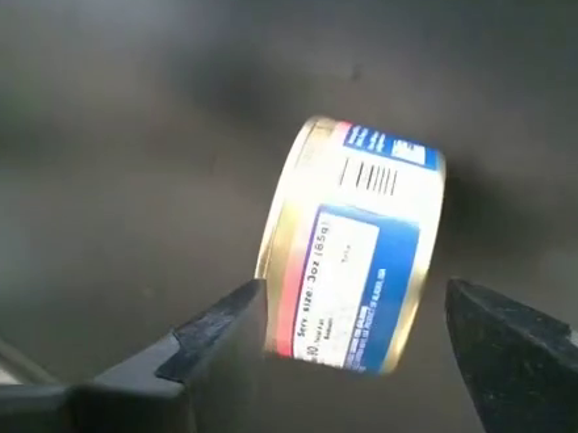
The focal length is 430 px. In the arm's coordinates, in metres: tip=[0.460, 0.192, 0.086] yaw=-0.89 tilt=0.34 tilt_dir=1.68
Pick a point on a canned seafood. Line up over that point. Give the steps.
Canned seafood: pixel (351, 248)
Going straight down, the gripper lands at: (365, 288)
Offset right in the image ~ -0.003 m
Offset up in the image ~ 0.010 m
Image right, in the arm's axes = (cos(yaw), sin(yaw)) = (cos(-0.89), sin(-0.89)) = (0.629, -0.777)
Image up, in the arm's axes = (-sin(yaw), cos(yaw)) = (0.777, 0.629)
Move = offset right * image right + offset up * image up = -0.003 * (0.629, -0.777) + 0.010 * (0.777, 0.629) = (0.006, 0.009) m
New position = tip + move = (0.460, 0.192) + (0.006, 0.009) = (0.466, 0.201) m
Distance to move = sqrt(0.006**2 + 0.009**2) = 0.011 m
Lined up before moving (within 0.02 m)? 0.011 < 0.02, so yes
